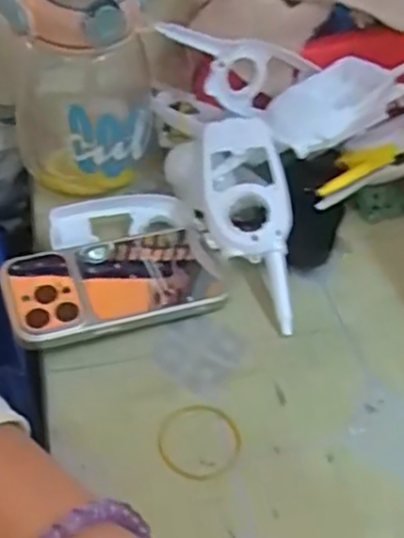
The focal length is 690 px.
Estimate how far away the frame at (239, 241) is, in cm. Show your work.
Edge pixels: (257, 118), (283, 335)
Real span ≈ 15.5 cm
Apparent span = √((283 − 257)² + (335 − 118)²) = 219 px
Depth = focal length × real span ÷ apparent span = 690 × 15.5 ÷ 219 = 48.8 cm
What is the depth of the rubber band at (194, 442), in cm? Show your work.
Edge pixels: (157, 442), (241, 442)
Real span ≈ 4.9 cm
Apparent span = 241 − 157 = 84 px
Depth = focal length × real span ÷ apparent span = 690 × 4.9 ÷ 84 = 40.3 cm
